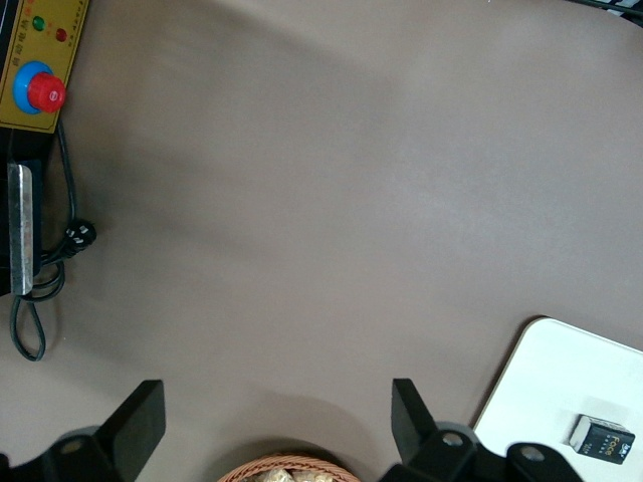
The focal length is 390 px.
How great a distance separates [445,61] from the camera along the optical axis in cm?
47.2

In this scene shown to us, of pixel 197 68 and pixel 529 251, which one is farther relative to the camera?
pixel 529 251

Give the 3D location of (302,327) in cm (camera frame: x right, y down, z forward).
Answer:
(-2.9, 11.1, 53.2)

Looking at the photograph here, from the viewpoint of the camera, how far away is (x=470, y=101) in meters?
0.481

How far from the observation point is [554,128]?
0.486 metres

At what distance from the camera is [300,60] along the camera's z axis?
1.555 ft

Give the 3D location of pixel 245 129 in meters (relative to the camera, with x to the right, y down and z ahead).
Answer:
(-0.099, -0.147, 0.488)

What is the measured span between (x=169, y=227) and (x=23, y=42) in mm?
240

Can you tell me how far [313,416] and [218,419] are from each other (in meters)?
0.137

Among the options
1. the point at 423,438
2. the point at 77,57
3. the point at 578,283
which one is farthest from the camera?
the point at 578,283

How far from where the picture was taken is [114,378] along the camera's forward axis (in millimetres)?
550

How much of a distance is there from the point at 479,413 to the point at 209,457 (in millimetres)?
399

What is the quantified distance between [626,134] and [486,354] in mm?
335

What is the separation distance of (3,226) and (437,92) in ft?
1.623

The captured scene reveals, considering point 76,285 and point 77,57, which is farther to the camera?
point 76,285

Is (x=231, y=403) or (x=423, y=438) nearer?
(x=423, y=438)

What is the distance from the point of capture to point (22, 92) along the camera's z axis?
1.338 feet

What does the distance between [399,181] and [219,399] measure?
1.285 ft

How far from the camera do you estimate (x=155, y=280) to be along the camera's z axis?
0.523 meters

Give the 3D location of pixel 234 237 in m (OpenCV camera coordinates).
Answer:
(-0.118, -0.012, 0.511)

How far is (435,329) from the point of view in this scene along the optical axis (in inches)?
20.94

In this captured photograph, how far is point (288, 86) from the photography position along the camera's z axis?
1.574 ft

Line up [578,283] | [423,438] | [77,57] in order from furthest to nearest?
[578,283] → [77,57] → [423,438]
